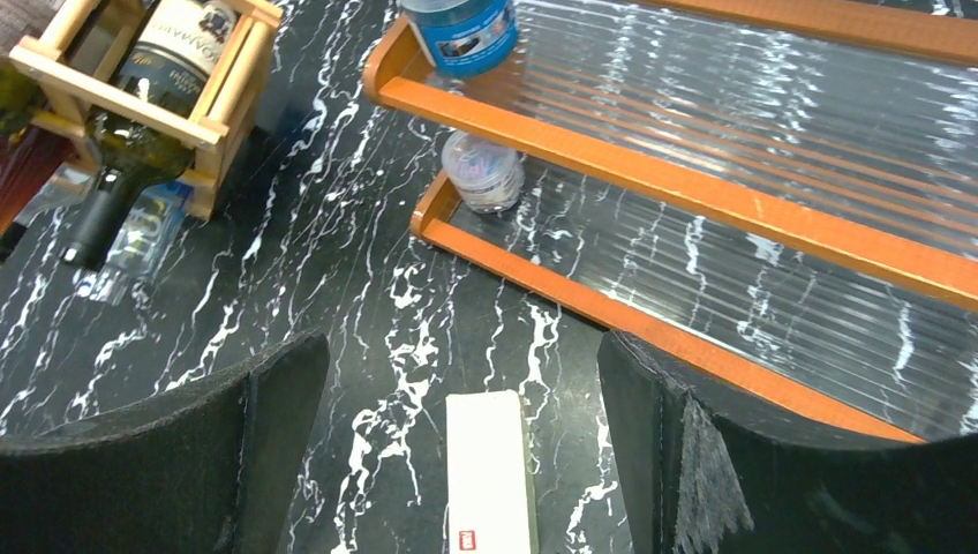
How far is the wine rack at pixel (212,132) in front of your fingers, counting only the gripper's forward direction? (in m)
Around 0.24m to go.
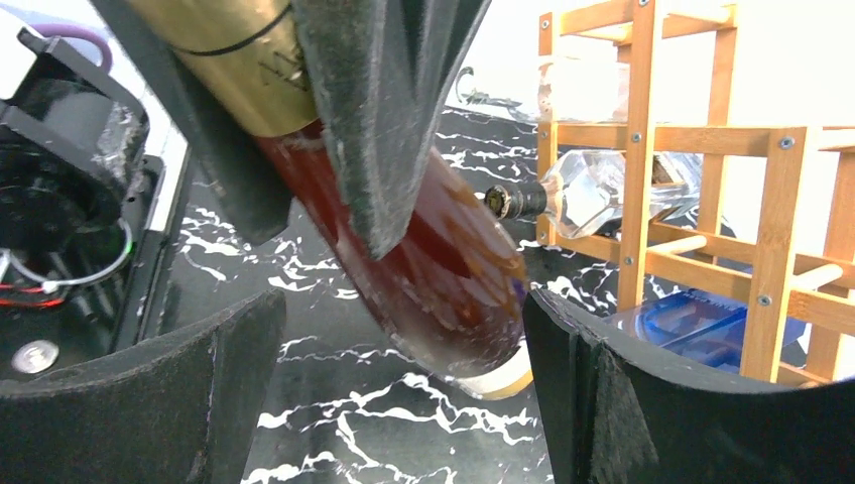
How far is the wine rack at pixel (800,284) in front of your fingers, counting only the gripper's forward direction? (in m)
Around 0.08m to go.
